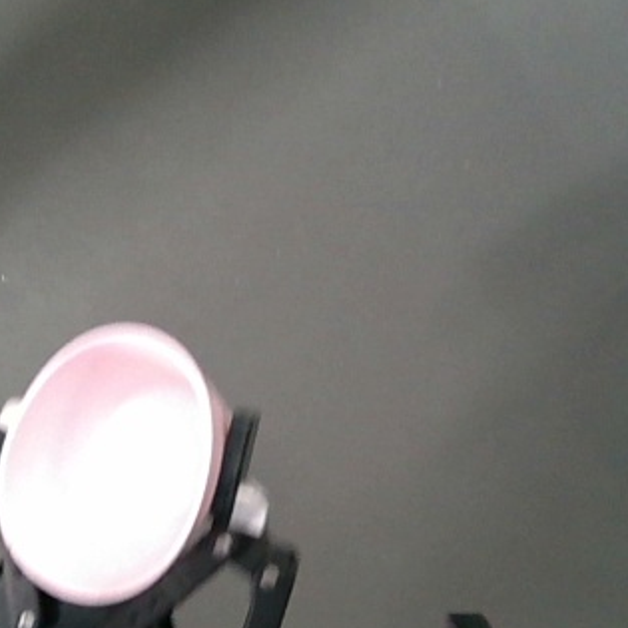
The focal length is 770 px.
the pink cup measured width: 8cm
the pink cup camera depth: 24cm
